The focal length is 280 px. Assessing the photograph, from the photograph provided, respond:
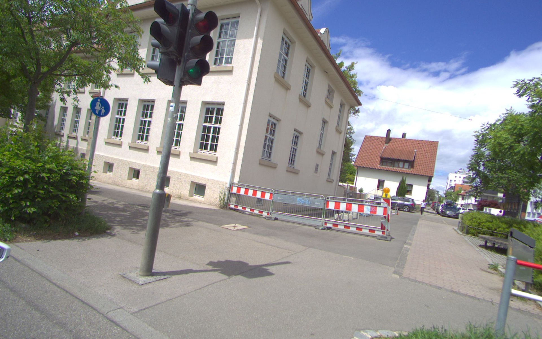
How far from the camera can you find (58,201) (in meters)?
4.85

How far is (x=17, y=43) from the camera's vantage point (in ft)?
16.5

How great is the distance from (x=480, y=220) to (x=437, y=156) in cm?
2626

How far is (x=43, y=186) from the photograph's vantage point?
4.65 metres

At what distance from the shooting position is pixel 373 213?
913cm

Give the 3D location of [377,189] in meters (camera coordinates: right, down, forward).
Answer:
(14.68, 1.74, 38.77)

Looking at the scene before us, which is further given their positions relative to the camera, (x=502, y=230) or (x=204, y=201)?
(x=502, y=230)

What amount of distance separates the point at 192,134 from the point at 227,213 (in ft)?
15.9

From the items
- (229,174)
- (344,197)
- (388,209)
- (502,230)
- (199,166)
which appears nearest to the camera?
(388,209)

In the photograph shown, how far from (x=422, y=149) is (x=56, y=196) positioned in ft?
140

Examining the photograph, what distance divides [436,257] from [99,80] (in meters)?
9.98

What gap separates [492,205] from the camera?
66461 mm

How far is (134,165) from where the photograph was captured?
15.3 meters

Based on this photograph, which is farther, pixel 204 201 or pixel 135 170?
pixel 135 170

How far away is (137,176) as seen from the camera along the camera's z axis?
16041 mm

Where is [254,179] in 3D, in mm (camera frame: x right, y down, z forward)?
(-815, 120, 12867)

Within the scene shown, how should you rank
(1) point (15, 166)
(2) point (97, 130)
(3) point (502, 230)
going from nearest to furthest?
(1) point (15, 166)
(3) point (502, 230)
(2) point (97, 130)

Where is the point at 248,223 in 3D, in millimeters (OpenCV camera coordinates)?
(-756, 1433, 9058)

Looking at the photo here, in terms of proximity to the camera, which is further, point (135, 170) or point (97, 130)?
point (97, 130)

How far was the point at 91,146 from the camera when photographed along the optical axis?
20093 millimetres

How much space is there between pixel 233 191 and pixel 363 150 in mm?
34064

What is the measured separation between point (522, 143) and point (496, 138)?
2.59 feet

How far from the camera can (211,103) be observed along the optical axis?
13326 millimetres
